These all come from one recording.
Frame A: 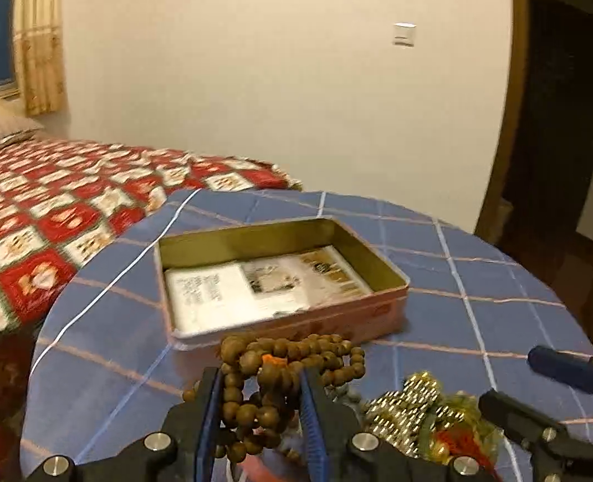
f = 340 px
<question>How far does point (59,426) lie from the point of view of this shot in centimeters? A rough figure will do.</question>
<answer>15 cm</answer>
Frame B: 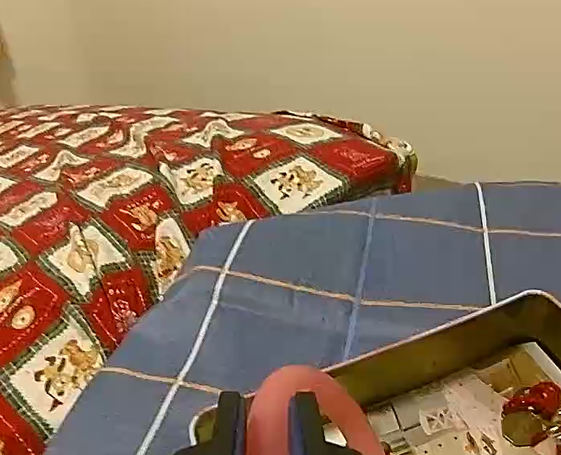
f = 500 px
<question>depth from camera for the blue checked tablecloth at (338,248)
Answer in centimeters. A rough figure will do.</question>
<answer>36 cm</answer>
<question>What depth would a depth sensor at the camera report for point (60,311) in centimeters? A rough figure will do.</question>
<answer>35 cm</answer>
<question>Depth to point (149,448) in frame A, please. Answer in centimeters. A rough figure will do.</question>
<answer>6 cm</answer>
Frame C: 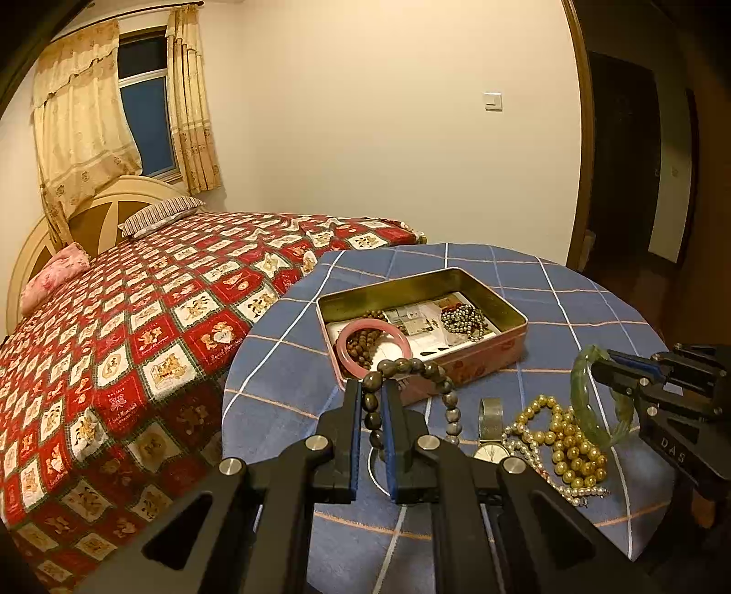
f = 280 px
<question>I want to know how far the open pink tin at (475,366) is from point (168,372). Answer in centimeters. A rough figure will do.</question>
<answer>39 cm</answer>
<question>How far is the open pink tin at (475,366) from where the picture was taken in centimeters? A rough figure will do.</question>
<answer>25 cm</answer>
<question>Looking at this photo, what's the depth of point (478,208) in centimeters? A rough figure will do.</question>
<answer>135 cm</answer>
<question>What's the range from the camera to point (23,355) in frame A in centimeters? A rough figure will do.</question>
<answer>29 cm</answer>
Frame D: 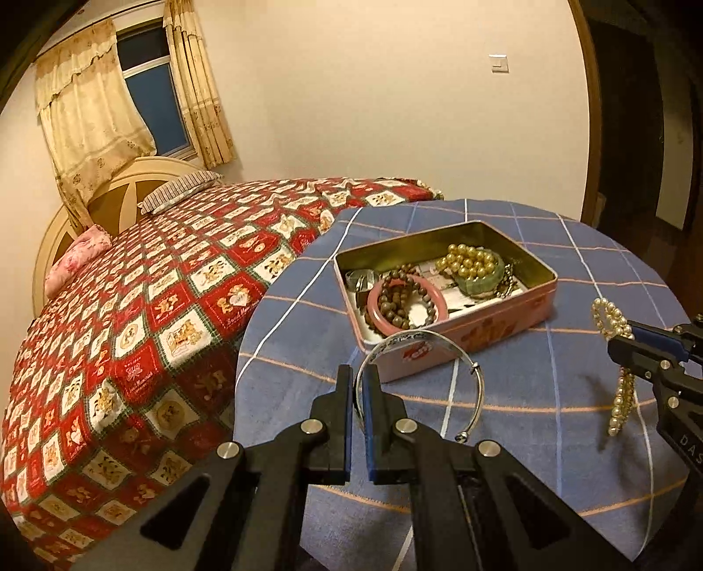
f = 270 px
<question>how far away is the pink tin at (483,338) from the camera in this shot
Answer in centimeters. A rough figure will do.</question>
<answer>21 cm</answer>
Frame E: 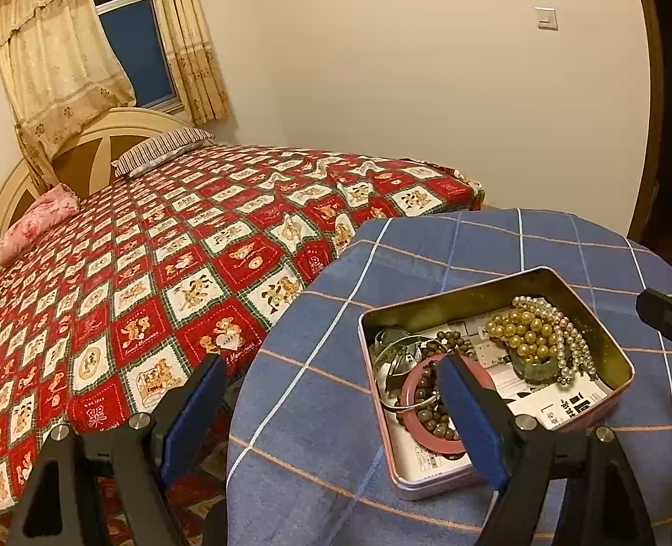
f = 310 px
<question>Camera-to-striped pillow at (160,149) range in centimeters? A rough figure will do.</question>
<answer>150 cm</answer>
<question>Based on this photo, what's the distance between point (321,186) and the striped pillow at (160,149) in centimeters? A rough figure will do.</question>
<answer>145 cm</answer>
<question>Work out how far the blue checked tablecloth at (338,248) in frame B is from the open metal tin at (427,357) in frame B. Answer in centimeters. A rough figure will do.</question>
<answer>13 cm</answer>
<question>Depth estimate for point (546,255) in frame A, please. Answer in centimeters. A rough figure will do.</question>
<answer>169 cm</answer>
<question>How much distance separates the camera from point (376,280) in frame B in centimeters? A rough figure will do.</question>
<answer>34 cm</answer>
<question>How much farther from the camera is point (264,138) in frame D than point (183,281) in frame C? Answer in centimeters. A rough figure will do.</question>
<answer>157 cm</answer>
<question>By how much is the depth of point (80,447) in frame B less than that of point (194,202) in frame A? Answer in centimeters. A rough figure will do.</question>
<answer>22 cm</answer>
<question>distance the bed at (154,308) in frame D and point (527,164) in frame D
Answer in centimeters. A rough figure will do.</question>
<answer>154 cm</answer>
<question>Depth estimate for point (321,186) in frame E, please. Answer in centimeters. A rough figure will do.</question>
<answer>60 cm</answer>
